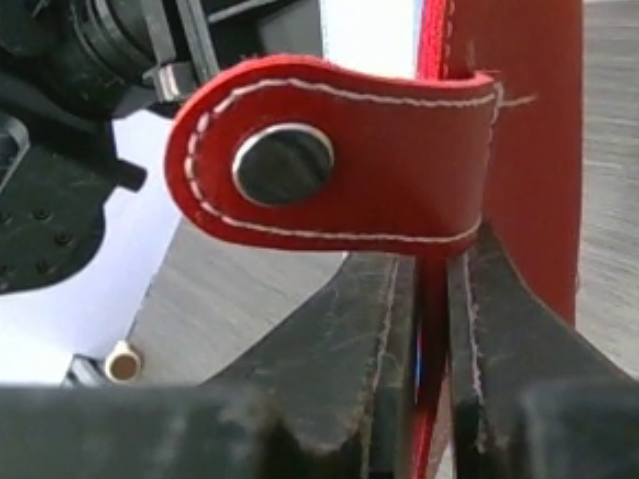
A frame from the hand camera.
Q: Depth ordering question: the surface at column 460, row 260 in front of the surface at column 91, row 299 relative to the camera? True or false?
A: true
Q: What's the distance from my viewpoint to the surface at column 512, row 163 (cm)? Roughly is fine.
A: 14 cm
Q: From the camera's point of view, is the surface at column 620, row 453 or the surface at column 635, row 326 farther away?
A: the surface at column 635, row 326
